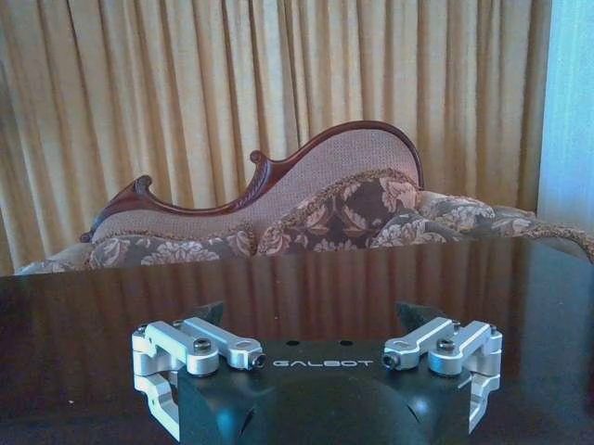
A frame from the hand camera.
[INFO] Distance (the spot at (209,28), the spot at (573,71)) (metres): 1.92
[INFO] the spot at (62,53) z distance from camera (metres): 2.11
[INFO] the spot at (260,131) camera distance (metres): 2.23
